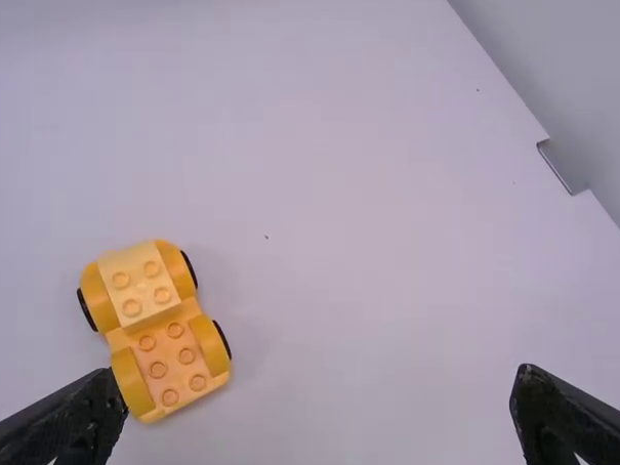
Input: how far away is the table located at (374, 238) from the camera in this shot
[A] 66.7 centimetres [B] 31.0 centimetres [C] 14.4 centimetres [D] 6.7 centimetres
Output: [B] 31.0 centimetres
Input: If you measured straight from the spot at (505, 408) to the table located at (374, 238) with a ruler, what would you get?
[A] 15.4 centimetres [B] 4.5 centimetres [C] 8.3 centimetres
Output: [A] 15.4 centimetres
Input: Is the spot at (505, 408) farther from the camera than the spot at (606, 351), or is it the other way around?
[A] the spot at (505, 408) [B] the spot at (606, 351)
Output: [B] the spot at (606, 351)
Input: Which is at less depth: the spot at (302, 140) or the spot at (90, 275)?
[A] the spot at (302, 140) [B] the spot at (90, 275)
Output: [B] the spot at (90, 275)
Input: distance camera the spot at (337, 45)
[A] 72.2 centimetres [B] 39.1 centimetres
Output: [B] 39.1 centimetres
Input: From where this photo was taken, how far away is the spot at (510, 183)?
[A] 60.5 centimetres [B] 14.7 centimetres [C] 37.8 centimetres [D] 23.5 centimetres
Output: [C] 37.8 centimetres
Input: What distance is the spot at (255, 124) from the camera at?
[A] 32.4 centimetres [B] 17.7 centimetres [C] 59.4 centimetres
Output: [A] 32.4 centimetres
